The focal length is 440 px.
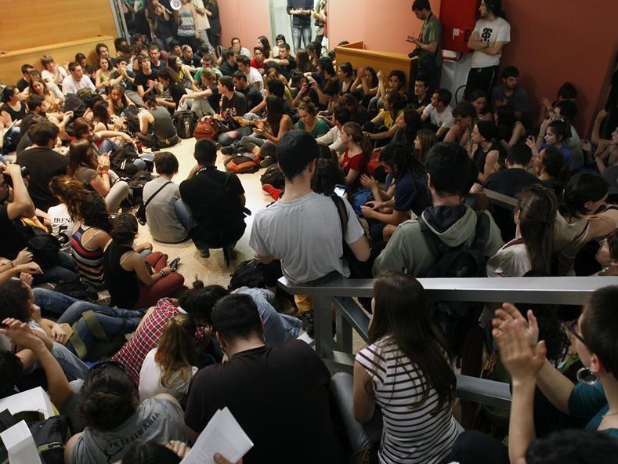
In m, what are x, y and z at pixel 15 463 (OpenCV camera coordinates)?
(-1.01, 0.80, 1.49)

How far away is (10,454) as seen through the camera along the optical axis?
149 cm

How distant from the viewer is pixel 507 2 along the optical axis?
5799 millimetres

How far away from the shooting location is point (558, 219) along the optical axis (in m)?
2.56

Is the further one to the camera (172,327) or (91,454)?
(172,327)

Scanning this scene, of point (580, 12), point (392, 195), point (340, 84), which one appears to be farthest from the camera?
point (340, 84)

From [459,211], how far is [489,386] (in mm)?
830

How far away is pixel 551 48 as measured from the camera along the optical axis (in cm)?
557

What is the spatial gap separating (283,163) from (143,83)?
7230 mm

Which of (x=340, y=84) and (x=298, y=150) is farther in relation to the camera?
(x=340, y=84)

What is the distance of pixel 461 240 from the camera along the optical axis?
7.21ft

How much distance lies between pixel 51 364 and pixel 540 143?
4889mm

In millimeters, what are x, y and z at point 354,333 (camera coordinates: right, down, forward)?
(344, 785, 3498)

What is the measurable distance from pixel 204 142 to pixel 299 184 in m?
2.15

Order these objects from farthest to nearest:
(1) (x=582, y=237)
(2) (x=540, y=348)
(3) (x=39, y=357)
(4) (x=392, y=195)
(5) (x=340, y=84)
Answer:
(5) (x=340, y=84)
(4) (x=392, y=195)
(1) (x=582, y=237)
(3) (x=39, y=357)
(2) (x=540, y=348)

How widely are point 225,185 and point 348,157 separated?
1307mm

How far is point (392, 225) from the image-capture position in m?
3.52

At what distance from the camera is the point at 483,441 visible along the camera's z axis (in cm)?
148

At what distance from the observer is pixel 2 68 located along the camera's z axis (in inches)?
332

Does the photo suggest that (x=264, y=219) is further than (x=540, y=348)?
Yes

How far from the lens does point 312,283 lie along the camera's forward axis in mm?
2277

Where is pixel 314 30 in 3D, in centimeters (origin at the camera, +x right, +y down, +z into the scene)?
(11, -478, 1050)

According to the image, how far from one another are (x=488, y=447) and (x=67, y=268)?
363 centimetres
